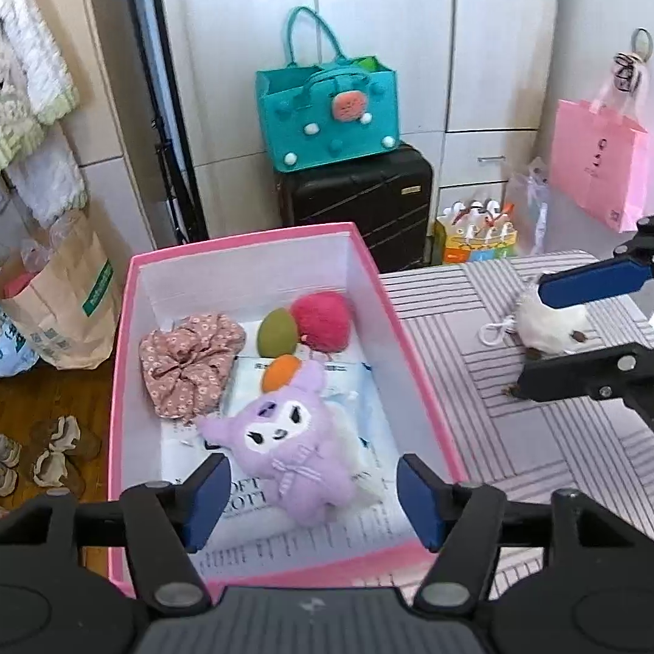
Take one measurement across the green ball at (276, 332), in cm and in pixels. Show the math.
Real size ≈ 3.9 cm
Edge pixels: (256, 338), (296, 327)
Apparent size = sqrt((296 - 256)^2 + (338 - 327)^2) = 41 px
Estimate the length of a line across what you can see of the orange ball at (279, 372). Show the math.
Real size ≈ 3.9 cm
Edge pixels: (261, 391), (295, 357)
Apparent size = sqrt((295 - 261)^2 + (391 - 357)^2) = 48 px
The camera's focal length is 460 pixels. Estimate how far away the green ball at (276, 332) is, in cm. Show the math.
Distance = focal length * real size / apparent size = 460 * 3.9 / 41 = 43.8 cm
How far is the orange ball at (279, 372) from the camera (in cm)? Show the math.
Distance = focal length * real size / apparent size = 460 * 3.9 / 48 = 37.4 cm
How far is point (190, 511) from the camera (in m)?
0.107
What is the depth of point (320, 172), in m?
0.936
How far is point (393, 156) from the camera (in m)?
0.966
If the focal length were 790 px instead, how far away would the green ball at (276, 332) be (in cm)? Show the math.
Distance = focal length * real size / apparent size = 790 * 3.9 / 41 = 75.1 cm
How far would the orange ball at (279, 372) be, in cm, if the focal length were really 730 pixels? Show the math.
Distance = focal length * real size / apparent size = 730 * 3.9 / 48 = 59.3 cm
